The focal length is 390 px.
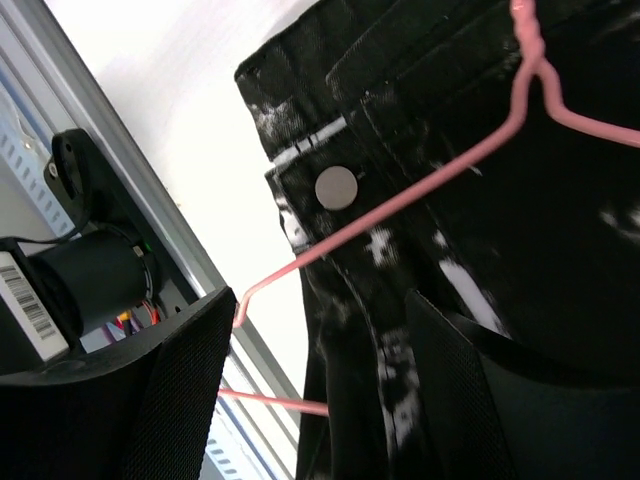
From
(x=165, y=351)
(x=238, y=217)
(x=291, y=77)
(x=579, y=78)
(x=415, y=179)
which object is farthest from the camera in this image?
(x=238, y=217)

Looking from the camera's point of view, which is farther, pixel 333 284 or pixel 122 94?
pixel 122 94

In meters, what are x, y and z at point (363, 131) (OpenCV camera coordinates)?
(0.014, -0.041, 0.146)

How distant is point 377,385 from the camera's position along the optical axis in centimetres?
13.9

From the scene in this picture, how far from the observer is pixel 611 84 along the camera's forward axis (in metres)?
0.105

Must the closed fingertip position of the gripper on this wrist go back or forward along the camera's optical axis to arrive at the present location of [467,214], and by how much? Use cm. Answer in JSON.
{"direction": "back", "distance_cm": 2.4}

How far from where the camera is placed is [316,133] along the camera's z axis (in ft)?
0.524

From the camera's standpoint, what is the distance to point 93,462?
63mm

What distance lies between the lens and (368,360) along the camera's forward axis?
0.149 m

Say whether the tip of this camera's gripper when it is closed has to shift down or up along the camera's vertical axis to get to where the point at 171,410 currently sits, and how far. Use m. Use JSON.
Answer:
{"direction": "down", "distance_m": 0.021}

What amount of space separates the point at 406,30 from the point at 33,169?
340 mm

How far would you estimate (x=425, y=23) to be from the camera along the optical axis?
0.409 ft

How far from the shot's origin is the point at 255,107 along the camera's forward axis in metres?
0.173

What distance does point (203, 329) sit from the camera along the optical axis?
108 mm

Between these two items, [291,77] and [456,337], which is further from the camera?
[291,77]

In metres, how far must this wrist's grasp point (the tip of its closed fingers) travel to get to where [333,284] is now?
0.020

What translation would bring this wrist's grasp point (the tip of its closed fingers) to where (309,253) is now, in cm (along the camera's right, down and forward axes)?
(-0.5, -1.2, 1.4)

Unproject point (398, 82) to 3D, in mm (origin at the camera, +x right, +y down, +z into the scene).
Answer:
(25, -54, 130)

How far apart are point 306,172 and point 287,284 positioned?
0.096 meters

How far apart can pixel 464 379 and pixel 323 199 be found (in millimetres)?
94

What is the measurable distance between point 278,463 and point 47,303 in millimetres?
215

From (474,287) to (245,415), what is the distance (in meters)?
0.259

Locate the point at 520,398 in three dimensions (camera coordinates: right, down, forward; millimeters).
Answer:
(31, 25, 62)

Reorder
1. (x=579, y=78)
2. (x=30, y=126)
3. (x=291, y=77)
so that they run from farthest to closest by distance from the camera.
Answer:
(x=30, y=126), (x=291, y=77), (x=579, y=78)

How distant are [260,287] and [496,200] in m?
0.161

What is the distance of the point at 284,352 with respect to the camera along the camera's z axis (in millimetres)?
265

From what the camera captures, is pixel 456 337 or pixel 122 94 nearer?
pixel 456 337
